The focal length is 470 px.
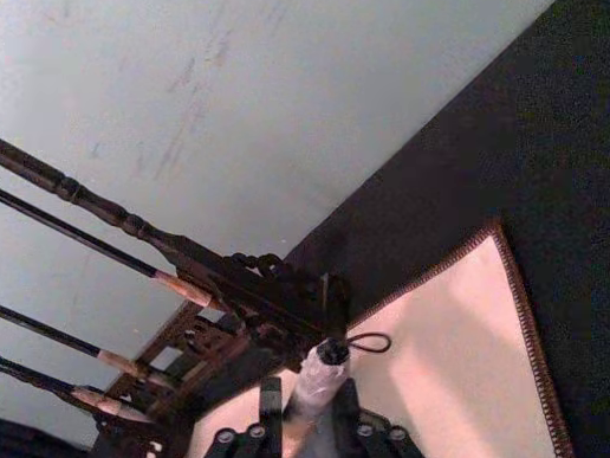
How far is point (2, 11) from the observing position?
1.159 ft

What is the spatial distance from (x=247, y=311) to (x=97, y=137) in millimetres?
252

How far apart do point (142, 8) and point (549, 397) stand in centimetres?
35.6

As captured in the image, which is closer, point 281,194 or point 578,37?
point 578,37

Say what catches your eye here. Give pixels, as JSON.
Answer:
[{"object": "whitish end cap", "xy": [317, 376]}]

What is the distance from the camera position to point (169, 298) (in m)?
0.593

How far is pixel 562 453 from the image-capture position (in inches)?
6.61

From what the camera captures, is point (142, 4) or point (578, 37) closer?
point (578, 37)

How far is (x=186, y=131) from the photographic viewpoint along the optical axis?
41.9 centimetres

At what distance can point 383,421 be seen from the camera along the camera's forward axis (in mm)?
245

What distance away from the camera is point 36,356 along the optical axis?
2.414ft

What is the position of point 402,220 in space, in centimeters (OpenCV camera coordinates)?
(7.1, -0.6, 34.5)

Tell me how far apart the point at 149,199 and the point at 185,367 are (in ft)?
0.607

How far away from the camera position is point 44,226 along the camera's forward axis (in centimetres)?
51.8

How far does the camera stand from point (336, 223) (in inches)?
17.39

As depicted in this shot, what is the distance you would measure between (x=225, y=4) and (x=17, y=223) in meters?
0.359

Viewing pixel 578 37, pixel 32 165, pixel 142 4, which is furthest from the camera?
pixel 142 4

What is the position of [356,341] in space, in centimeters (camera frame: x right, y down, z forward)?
(3.5, 7.6, 31.4)
